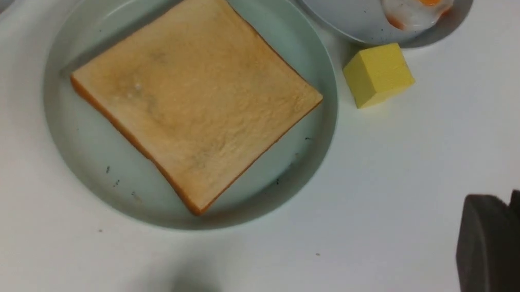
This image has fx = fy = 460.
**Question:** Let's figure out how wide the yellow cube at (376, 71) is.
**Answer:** 4.6 cm

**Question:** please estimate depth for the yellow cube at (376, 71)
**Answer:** 33.7 cm

